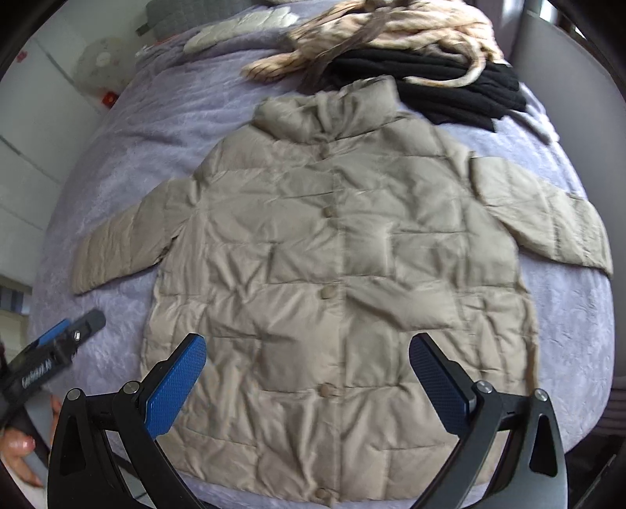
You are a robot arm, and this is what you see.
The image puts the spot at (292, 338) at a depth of 23.8 centimetres.
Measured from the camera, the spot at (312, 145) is 31.8 centimetres away.
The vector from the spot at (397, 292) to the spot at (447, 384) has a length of 17.0 centimetres.
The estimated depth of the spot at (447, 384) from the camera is 7.0 centimetres.
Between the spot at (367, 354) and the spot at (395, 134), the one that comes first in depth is the spot at (367, 354).
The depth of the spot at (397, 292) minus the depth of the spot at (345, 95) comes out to -6.6 centimetres.
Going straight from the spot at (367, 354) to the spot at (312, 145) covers 28.4 centimetres.
